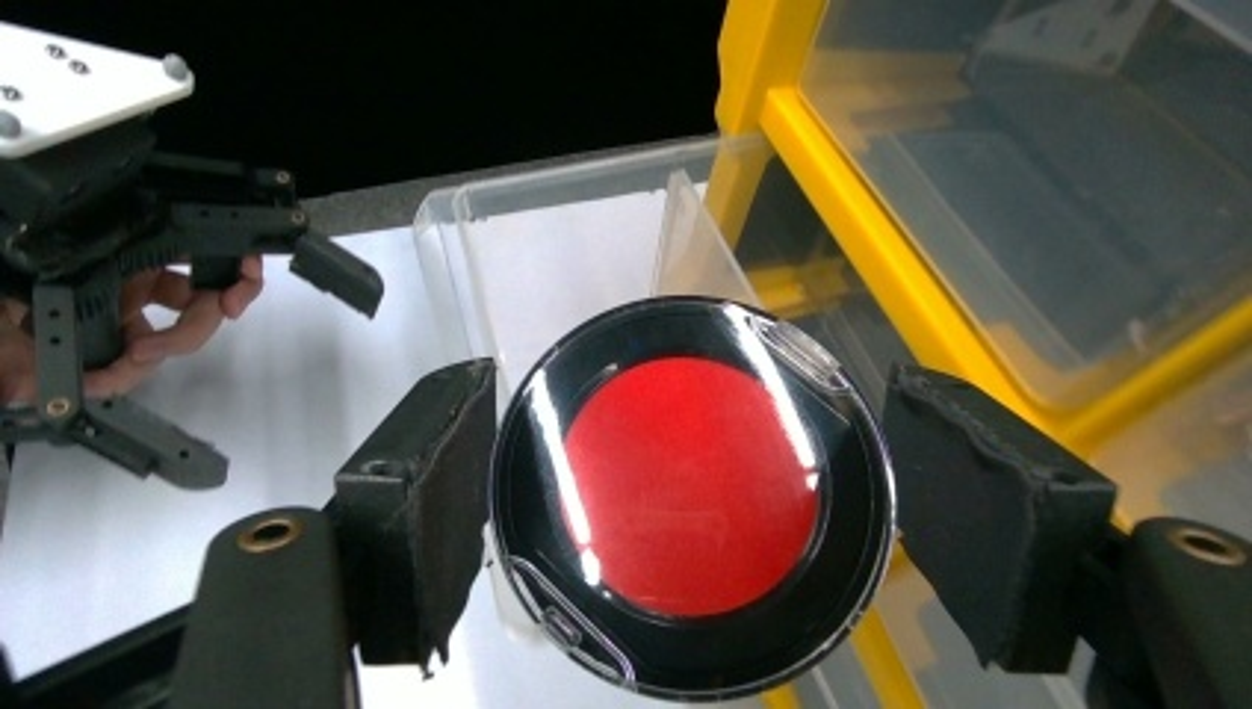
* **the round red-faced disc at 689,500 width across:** 3.2 cm.
